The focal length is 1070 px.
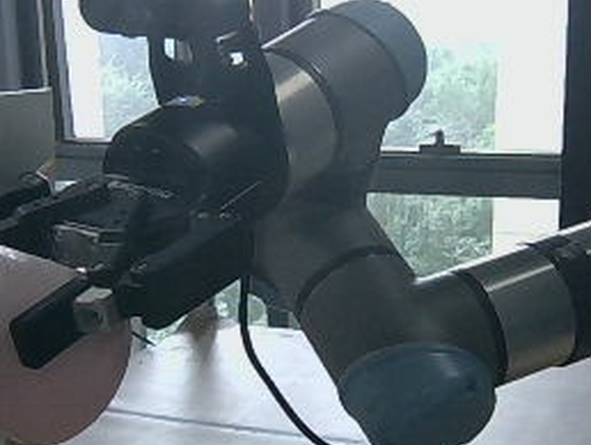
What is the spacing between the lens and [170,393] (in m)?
1.30

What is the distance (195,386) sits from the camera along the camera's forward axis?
133.4 centimetres

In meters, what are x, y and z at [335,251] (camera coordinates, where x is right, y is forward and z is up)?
(0.021, 0.560, -0.015)

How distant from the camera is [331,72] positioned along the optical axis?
21.87 inches

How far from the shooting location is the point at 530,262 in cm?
55.9

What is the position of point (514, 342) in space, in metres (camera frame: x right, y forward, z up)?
(0.112, 0.541, -0.062)

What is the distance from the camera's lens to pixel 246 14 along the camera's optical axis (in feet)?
1.53

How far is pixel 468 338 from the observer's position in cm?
53.2

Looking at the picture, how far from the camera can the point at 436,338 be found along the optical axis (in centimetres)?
52.7

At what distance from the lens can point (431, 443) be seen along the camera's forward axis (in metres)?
0.51

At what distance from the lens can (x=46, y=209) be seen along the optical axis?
0.46m

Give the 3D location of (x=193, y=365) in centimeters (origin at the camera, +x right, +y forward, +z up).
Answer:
(-13.6, 141.3, -19.1)

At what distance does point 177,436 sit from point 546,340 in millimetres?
679
